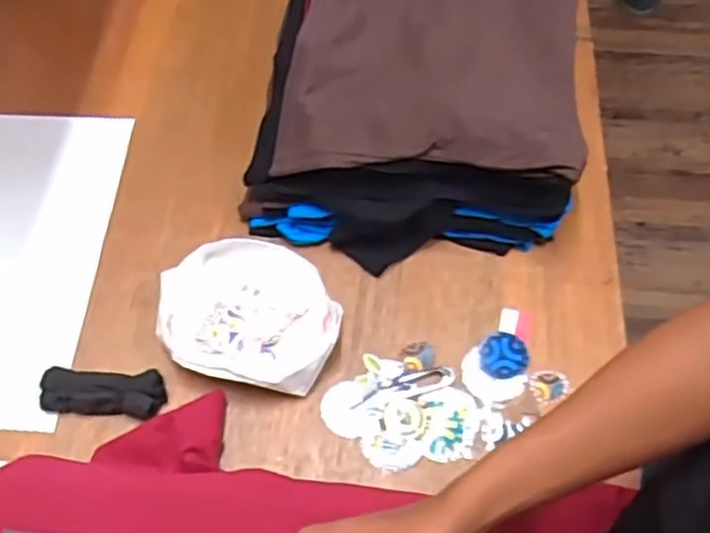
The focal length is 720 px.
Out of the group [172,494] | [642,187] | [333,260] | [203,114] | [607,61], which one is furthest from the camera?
[607,61]

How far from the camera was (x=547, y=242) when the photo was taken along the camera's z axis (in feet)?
2.82

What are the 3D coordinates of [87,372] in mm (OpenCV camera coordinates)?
(-291, 115, 779)

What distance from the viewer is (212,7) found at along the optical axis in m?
1.04

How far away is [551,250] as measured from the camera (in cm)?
85.9

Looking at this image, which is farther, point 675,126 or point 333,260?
point 675,126

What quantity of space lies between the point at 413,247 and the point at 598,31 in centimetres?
161.7

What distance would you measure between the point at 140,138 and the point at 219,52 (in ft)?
0.59

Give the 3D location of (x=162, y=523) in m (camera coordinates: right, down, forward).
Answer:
(-0.162, 0.217, 0.606)

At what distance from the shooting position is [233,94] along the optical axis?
993mm

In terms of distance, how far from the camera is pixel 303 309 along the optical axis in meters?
0.82

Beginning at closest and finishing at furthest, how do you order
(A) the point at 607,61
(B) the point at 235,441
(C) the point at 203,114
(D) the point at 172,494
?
1. (D) the point at 172,494
2. (B) the point at 235,441
3. (C) the point at 203,114
4. (A) the point at 607,61

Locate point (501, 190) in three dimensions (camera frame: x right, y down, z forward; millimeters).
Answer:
(160, -82, 784)

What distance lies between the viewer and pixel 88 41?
1.11m

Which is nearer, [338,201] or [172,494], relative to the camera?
[172,494]

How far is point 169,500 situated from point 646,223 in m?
1.52

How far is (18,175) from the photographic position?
92.4 centimetres

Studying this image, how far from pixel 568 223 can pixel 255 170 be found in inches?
15.14

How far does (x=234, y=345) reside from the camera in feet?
2.60

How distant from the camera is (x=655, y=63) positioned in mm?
2065

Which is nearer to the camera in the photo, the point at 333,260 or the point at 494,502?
the point at 494,502

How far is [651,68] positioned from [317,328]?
65.53 inches

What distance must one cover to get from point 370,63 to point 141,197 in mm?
326
